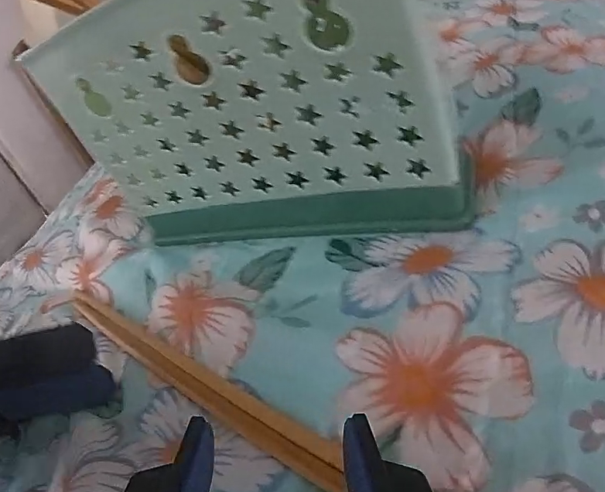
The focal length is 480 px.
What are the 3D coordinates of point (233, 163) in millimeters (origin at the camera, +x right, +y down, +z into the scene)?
(-31, -38, 212)

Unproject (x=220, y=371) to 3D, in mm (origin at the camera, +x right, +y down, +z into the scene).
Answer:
(-31, 48, 175)

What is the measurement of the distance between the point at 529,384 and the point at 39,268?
0.30 meters

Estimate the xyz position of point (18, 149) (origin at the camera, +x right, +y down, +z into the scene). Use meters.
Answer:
(-1.076, -0.409, 1.577)

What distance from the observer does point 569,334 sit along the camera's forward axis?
0.437ft

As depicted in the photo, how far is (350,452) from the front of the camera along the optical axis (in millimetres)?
104

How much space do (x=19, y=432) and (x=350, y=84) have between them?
0.21 meters

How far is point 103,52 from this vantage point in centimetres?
17.6

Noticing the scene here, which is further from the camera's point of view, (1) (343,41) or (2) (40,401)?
(2) (40,401)

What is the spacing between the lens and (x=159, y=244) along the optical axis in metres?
0.25

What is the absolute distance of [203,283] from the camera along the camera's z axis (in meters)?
0.22

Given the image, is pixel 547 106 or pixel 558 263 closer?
pixel 558 263

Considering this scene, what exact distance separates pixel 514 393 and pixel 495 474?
26 mm

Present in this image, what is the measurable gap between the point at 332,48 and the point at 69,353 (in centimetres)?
13.8

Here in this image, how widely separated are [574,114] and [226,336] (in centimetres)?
19.8

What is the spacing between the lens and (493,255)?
6.76 inches

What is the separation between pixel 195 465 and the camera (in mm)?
93

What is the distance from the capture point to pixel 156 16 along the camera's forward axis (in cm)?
15.9

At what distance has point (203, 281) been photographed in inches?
8.60

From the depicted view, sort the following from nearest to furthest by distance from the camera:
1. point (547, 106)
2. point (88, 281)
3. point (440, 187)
point (440, 187)
point (547, 106)
point (88, 281)

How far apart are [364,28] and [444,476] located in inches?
5.52

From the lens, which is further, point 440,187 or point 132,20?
point 440,187

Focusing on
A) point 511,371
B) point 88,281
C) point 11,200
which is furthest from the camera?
point 11,200
